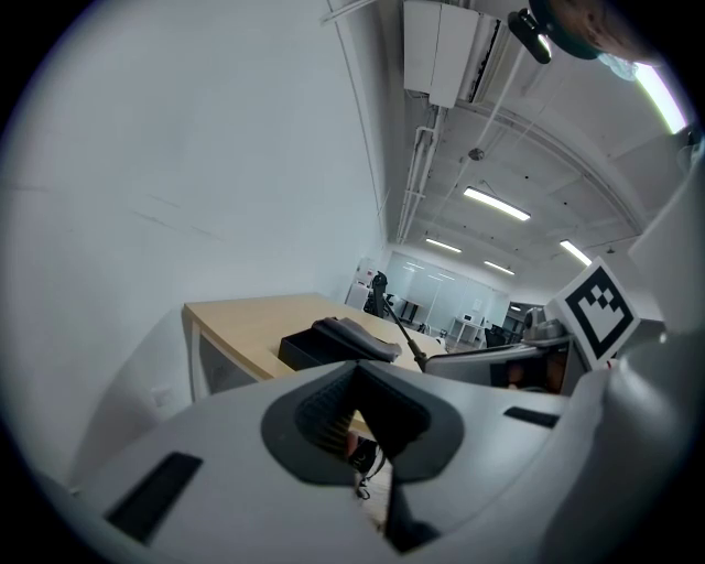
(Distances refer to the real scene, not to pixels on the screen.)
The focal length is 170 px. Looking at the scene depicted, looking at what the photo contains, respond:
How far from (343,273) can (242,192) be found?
150.2 centimetres

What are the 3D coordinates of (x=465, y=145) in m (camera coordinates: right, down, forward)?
(1.709, -2.102, 1.838)

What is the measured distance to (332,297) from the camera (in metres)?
1.834

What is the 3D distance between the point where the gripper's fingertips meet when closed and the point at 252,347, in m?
0.369

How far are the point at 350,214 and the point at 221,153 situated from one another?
123.7 centimetres

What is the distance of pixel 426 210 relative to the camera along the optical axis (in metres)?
4.112

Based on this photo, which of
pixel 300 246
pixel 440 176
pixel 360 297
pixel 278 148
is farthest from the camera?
pixel 440 176

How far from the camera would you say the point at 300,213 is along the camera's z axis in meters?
0.803

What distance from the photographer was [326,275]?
1.468 metres

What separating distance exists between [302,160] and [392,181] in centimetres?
255.7

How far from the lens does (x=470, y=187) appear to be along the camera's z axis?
1.897 metres

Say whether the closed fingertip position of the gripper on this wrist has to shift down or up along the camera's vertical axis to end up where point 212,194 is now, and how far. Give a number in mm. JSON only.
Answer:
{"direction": "up", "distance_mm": 310}

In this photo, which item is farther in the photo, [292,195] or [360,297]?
[360,297]

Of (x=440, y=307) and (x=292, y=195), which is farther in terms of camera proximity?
(x=440, y=307)

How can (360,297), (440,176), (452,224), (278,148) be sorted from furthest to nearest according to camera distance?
(452,224) → (440,176) → (360,297) → (278,148)

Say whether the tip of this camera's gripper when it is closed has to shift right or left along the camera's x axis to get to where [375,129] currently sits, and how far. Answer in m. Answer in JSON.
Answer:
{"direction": "right", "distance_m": 0.185}

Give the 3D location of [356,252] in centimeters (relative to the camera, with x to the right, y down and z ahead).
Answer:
(2.7, -38.4, 214.1)

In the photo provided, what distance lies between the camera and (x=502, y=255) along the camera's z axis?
13.116 feet

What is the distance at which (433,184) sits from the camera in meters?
3.087

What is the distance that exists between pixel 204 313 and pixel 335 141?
42.04 inches

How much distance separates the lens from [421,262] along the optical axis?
4.437 m

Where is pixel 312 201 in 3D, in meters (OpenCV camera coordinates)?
(-0.235, -0.455, 0.860)

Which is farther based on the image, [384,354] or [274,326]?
[274,326]

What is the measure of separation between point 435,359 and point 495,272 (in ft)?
18.945

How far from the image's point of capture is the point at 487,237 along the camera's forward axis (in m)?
3.913

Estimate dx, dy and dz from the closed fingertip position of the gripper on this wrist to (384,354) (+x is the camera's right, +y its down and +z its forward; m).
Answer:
(0.068, 0.125, 0.277)

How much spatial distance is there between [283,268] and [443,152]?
3113mm
